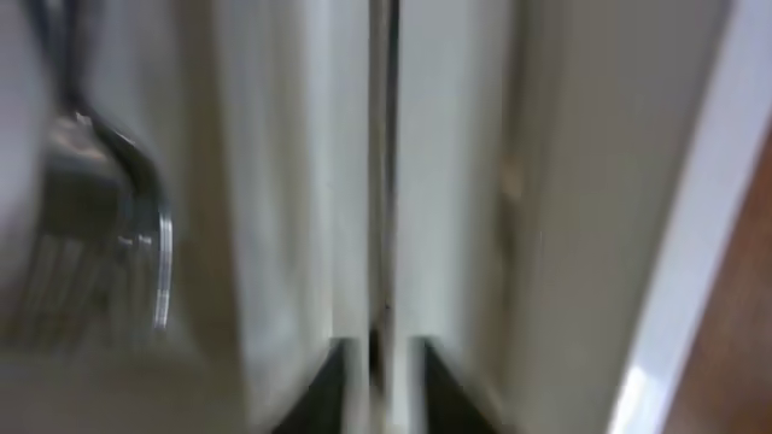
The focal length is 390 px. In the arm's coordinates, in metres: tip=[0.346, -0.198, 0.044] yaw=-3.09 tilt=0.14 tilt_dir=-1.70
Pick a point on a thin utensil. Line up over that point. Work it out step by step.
Thin utensil: pixel (385, 181)
Going straight down, the gripper lands at: (380, 269)
Error right in the picture: about 0.002 m
Error up in the picture: about 0.033 m
Picture right, in the arm's axes = (cos(yaw), sin(yaw)) = (cos(-3.09), sin(-3.09)) = (-0.999, -0.052)
Picture up, in the arm's axes = (-sin(yaw), cos(yaw)) = (0.052, -0.999)
Move = error right * picture right + error up * picture up = 0.002 * (-0.999, -0.052) + 0.033 * (0.052, -0.999) = (0.000, -0.033) m
New position = tip + move = (0.346, -0.198) + (0.000, -0.033) = (0.346, -0.231) m
Distance to move = sqrt(0.000^2 + (-0.033)^2) = 0.033 m
Already lined up (within 0.02 m)? 0.033 >= 0.02, so no
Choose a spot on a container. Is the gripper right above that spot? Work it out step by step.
Container: pixel (579, 181)
Going straight down, the gripper lands at: (380, 269)
Error right in the picture: about 0.069 m
Error up in the picture: about 0.032 m
Picture right, in the arm's axes = (cos(yaw), sin(yaw)) = (cos(-3.09), sin(-3.09)) = (-0.999, -0.052)
Picture up, in the arm's axes = (-sin(yaw), cos(yaw)) = (0.052, -0.999)
Move = error right * picture right + error up * picture up = 0.069 * (-0.999, -0.052) + 0.032 * (0.052, -0.999) = (-0.067, -0.036) m
New position = tip + move = (0.346, -0.198) + (-0.067, -0.036) = (0.279, -0.234) m
Distance to move = sqrt((-0.067)^2 + (-0.036)^2) = 0.076 m
Lined up (within 0.02 m)? 0.076 >= 0.02, so no
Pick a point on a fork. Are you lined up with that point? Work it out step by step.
Fork: pixel (104, 241)
Going straight down, the gripper lands at: (380, 269)
Error right in the picture: about -0.089 m
Error up in the picture: about 0.015 m
Picture right, in the arm's axes = (cos(yaw), sin(yaw)) = (cos(-3.09), sin(-3.09)) = (-0.999, -0.052)
Picture up, in the arm's axes = (-sin(yaw), cos(yaw)) = (0.052, -0.999)
Move = error right * picture right + error up * picture up = -0.089 * (-0.999, -0.052) + 0.015 * (0.052, -0.999) = (0.090, -0.010) m
New position = tip + move = (0.346, -0.198) + (0.090, -0.010) = (0.436, -0.208) m
Distance to move = sqrt(0.090^2 + (-0.010)^2) = 0.091 m
Lined up (within 0.02 m)? 0.091 >= 0.02, so no
